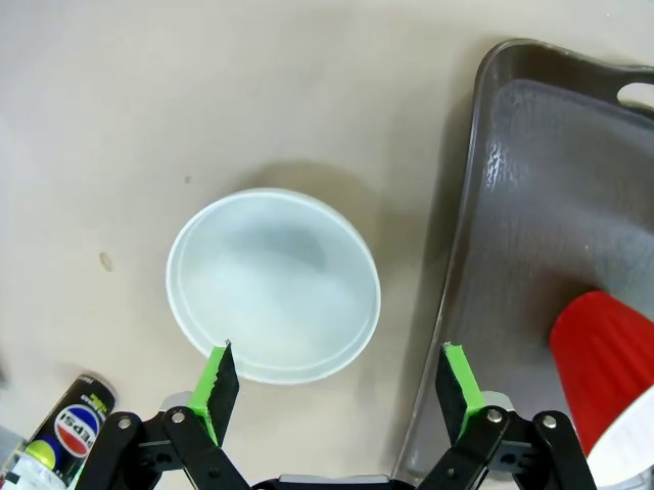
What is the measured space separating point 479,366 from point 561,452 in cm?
18.8

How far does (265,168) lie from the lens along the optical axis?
0.681 feet

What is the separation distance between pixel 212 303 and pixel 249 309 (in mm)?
32

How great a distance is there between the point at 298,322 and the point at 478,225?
131 mm

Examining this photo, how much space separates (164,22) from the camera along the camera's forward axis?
174 millimetres

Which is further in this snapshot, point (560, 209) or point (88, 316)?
point (88, 316)

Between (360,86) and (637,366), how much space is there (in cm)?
21.0

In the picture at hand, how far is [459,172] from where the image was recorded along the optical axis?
0.655 feet

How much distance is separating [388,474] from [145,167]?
0.339 metres

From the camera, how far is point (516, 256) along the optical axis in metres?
0.214

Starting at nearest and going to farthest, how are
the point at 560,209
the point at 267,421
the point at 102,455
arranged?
the point at 102,455, the point at 560,209, the point at 267,421

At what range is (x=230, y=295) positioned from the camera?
0.772 feet

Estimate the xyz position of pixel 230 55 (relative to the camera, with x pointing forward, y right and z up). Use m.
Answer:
(0.182, -0.057, 0.110)

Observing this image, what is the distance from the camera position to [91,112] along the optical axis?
19.7 cm

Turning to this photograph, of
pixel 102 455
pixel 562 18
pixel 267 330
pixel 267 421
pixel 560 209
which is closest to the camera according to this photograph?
pixel 102 455

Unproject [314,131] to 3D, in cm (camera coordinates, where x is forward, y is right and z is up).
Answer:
(19.7, -1.0, 6.7)

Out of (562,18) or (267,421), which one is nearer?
(562,18)

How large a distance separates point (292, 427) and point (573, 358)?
227mm

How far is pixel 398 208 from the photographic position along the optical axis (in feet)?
0.694

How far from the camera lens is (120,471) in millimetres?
70

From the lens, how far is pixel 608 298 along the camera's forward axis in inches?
8.02

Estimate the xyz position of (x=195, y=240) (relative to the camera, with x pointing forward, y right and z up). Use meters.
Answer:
(0.191, -0.074, 0.007)

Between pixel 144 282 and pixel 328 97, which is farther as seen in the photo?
pixel 144 282
